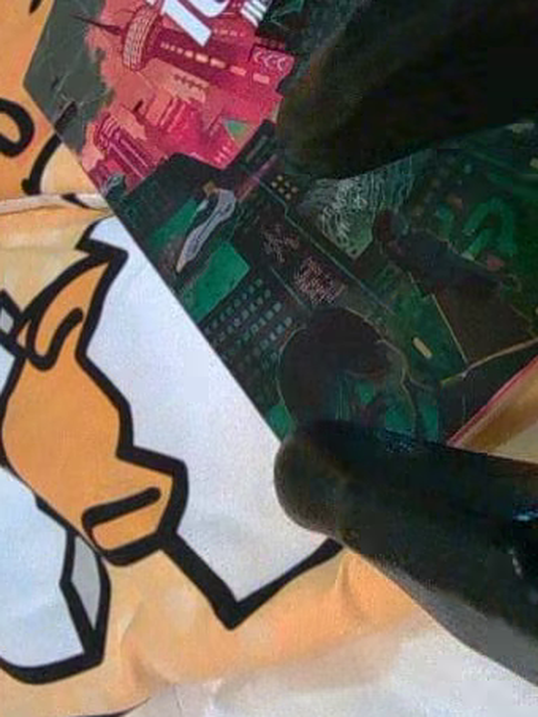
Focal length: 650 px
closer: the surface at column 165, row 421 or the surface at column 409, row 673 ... The surface at column 409, row 673.
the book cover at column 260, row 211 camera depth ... 6.1 inches.
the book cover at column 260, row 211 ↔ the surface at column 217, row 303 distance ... 1.0 inches.
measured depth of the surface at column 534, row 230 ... 4.4 inches.
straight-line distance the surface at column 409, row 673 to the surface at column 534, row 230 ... 3.9 inches.
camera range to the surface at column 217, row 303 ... 6.5 inches.
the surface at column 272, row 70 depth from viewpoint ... 6.1 inches.
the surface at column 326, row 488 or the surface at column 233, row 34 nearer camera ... The surface at column 326, row 488.
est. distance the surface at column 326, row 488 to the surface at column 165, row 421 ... 4.1 inches.
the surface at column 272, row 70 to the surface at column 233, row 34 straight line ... 0.7 inches.
